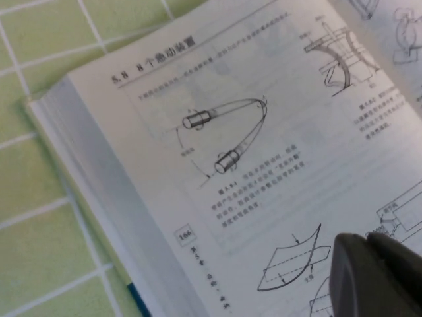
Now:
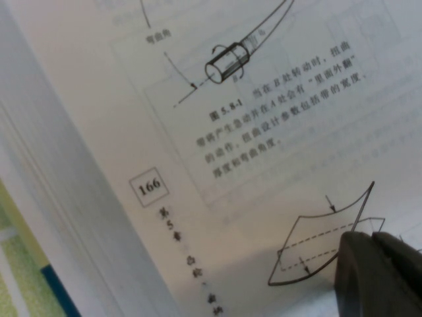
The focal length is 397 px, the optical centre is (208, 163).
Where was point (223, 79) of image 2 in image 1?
[225, 171]
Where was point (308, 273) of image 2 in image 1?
[284, 283]
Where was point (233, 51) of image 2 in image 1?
[229, 155]
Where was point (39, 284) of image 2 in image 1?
[126, 298]
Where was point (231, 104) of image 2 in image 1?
[230, 184]
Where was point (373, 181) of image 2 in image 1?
[320, 223]
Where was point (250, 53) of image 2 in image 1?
[240, 155]
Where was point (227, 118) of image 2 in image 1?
[228, 192]
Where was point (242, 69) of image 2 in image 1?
[235, 164]
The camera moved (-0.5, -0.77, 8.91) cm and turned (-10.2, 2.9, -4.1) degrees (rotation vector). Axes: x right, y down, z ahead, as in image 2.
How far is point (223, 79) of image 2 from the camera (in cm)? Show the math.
Match in image 1: (225, 171)
Lens distortion: small
Without the rotation = (225, 171) rotated by (10.2, -2.9, 4.1) degrees = (207, 100)
Disparity in y = 100 − 79 = 21 px
Pixels from centre = 100 − 163 = -63 px
Depth = (focal length × move down − pixels from centre × move ahead) / disparity = (397 × (-0.77) − (-63) × 8.91) / 21 = (-305.69 − (-561.33)) / 21 = 255.64 / 21 = 12.2 cm
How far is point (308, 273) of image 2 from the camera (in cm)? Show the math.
Match in image 1: (284, 283)
Lens distortion: small
Without the rotation = (284, 283) rotated by (10.2, -2.9, 4.1) degrees = (255, 213)
Disparity in y = 213 − 273 = -60 px
Pixels from centre = 213 − 163 = 50 px
Depth = (focal length × move down − pixels from centre × move ahead) / disparity = (397 × (-0.77) − 50 × 8.91) / (-60) = (-305.69 − 445.5) / (-60) = -751.19 / (-60) = 12.5 cm
